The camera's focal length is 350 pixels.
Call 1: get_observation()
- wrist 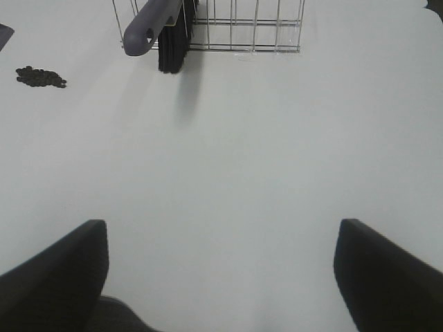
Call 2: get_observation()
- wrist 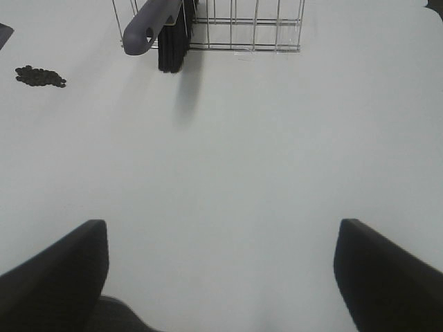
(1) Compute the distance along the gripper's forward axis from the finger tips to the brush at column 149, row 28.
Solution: Around 0.323m.
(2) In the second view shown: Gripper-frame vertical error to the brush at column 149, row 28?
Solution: 0.064m up.
